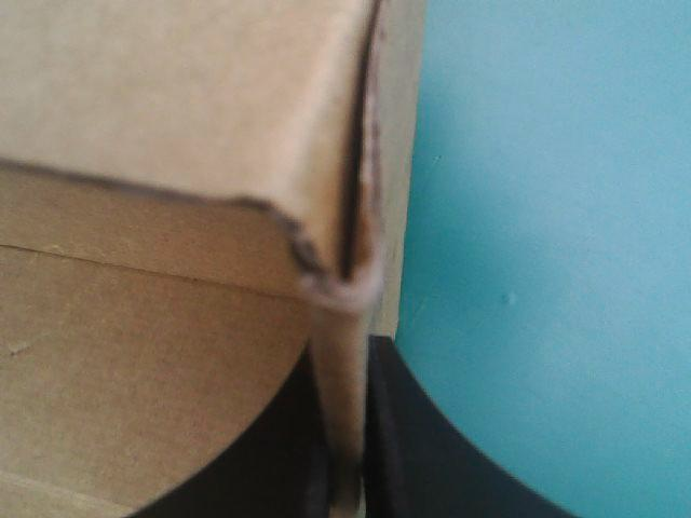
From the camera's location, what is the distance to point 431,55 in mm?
217

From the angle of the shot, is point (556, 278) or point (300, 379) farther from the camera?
point (556, 278)

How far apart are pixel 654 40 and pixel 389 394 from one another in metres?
0.19

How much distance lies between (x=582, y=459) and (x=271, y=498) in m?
0.20

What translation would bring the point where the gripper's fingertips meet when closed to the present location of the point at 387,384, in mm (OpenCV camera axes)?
(6, -5, -27)

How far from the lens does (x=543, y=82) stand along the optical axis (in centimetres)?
21.1

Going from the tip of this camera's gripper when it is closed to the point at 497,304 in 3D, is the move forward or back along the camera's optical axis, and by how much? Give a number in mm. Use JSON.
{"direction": "forward", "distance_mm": 101}

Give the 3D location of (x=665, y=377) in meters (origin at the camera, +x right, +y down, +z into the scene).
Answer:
(0.128, 0.057, 0.214)

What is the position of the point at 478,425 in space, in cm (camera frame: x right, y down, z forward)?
(5.7, 8.2, 22.9)

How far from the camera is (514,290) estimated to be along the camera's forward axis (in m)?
0.22

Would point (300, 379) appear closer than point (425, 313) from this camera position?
Yes

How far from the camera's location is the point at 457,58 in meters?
0.21

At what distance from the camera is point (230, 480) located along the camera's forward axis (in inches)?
2.61

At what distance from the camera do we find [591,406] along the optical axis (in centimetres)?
22.0

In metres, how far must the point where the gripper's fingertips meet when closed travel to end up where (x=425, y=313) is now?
0.11

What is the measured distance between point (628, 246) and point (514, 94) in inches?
2.96

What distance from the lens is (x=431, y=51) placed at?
217 millimetres

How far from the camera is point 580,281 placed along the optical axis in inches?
8.52

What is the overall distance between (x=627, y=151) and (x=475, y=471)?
0.18 metres

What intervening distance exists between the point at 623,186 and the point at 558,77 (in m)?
0.05

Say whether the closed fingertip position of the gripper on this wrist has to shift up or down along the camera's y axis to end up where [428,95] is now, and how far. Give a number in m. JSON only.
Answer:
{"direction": "up", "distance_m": 0.089}

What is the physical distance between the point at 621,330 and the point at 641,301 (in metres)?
0.01

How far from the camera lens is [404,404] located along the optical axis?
89 mm

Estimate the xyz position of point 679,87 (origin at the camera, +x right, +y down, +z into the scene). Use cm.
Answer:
(12.7, -5.5, 20.3)
